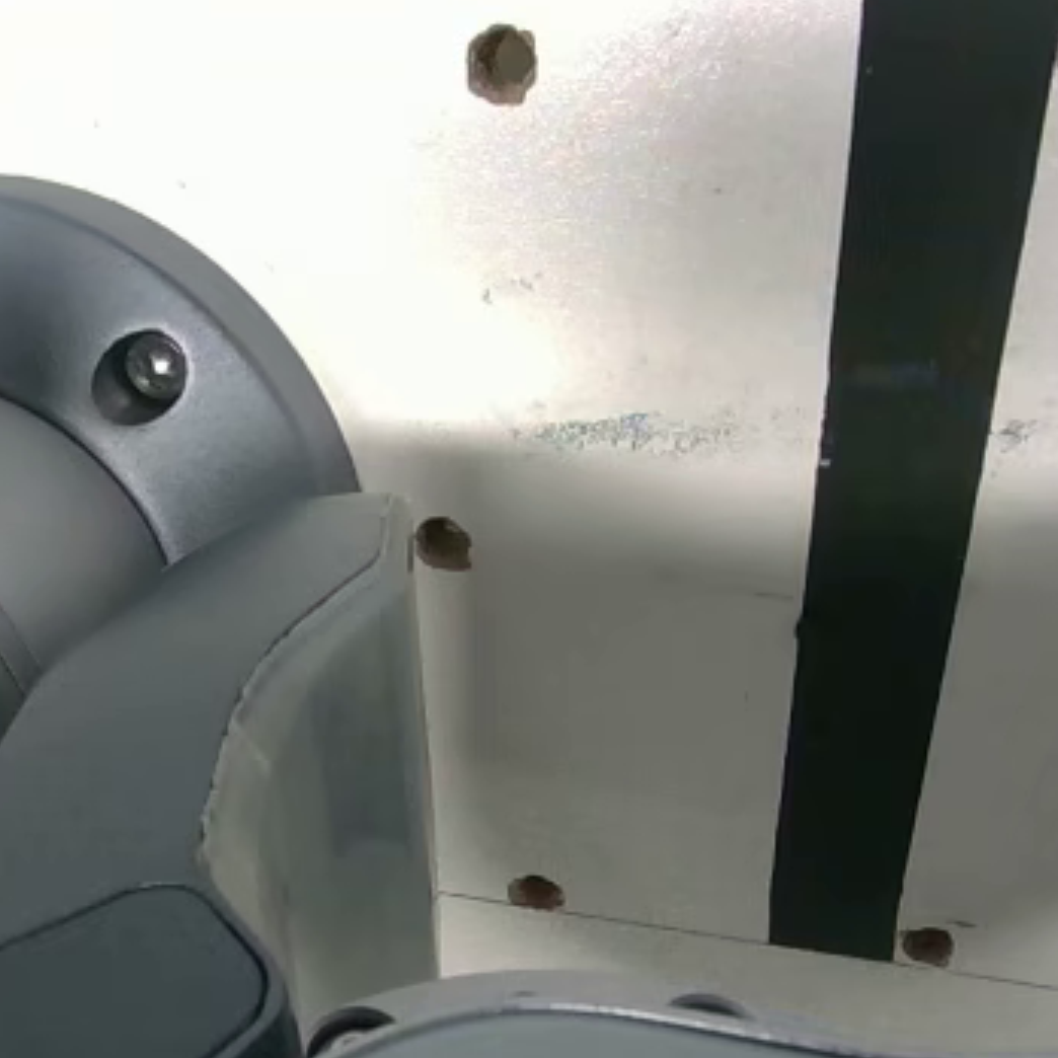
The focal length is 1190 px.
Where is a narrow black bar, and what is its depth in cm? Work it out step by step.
Pixel: (919, 430)
Opposite edges: (824, 418), (986, 447)
Apparent span = √((986 − 824)² + (447 − 418)²) = 165 px
True span ≈ 2.0 cm
Depth = focal length × true span / apparent span = 1190 × 2.0 / 165 = 14.4 cm
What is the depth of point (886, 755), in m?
0.177
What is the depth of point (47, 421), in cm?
16.0
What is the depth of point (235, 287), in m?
0.165
